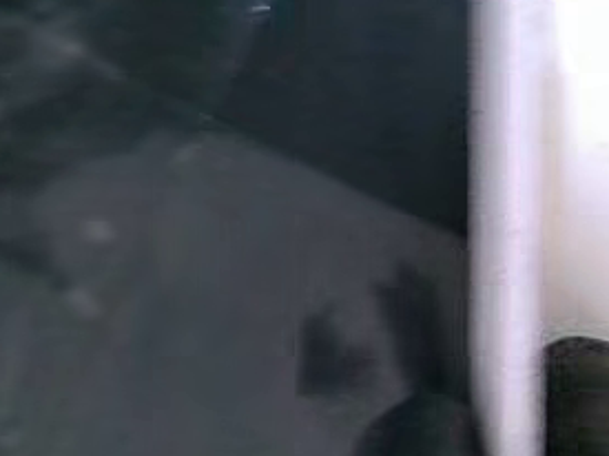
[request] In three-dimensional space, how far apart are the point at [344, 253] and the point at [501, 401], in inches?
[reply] 2.5 inches
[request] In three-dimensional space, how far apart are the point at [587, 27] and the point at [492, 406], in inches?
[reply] 3.0 inches
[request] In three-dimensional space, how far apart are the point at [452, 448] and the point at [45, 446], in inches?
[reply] 3.7 inches
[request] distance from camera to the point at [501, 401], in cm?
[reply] 7.8 centimetres
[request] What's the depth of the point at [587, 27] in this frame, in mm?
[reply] 133 millimetres
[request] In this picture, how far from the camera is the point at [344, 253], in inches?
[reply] 5.5 inches
